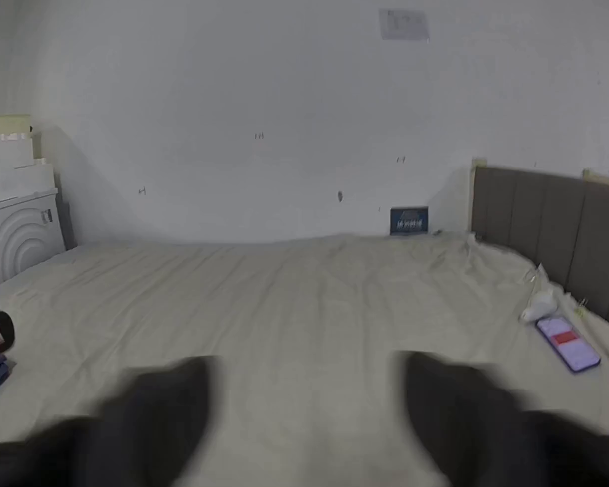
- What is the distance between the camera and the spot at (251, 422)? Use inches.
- It's roughly 13.7 inches from the lens.
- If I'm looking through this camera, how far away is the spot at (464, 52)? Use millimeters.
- 951 millimeters, roughly.
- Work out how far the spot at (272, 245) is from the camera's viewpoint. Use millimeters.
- Looks like 1135 millimeters.
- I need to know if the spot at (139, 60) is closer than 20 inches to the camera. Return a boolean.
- False
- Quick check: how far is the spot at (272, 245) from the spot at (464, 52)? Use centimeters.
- About 122.8 centimeters.
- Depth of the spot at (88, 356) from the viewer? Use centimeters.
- Roughly 44.7 centimeters.
